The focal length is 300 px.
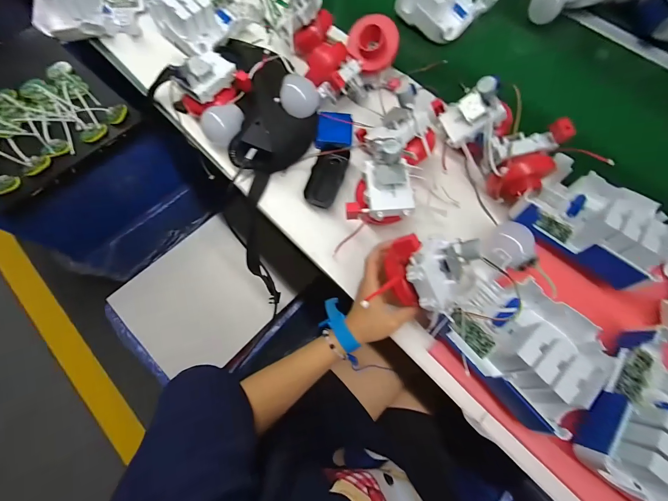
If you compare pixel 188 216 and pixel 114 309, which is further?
pixel 188 216

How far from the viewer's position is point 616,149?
0.784 meters

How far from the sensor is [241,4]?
0.634m

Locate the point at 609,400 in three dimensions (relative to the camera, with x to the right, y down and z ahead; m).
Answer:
(0.310, 0.168, 0.335)

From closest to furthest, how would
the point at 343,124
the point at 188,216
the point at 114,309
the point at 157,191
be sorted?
the point at 343,124 → the point at 114,309 → the point at 157,191 → the point at 188,216

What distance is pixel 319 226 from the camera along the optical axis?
460 mm

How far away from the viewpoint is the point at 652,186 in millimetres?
724

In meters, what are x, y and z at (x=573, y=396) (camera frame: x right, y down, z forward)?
(0.251, 0.153, 0.313)

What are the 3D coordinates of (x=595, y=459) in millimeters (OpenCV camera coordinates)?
(276, 221, 315)

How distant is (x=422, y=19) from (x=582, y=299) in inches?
23.15

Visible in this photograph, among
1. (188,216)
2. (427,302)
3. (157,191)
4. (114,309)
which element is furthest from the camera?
(188,216)

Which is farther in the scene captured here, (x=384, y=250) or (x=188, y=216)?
(x=188, y=216)

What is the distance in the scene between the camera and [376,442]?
0.485m

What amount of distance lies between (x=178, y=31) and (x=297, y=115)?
0.307 m

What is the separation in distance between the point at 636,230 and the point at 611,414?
8.95 inches

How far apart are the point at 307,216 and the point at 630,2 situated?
0.860 metres

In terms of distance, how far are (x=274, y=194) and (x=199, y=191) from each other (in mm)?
629

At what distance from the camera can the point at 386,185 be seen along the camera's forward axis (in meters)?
0.413

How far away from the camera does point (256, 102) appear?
49.9 cm

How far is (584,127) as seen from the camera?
0.712m

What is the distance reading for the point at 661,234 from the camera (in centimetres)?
37.4

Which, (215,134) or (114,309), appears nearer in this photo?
(215,134)

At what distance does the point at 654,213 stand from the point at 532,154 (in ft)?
0.590
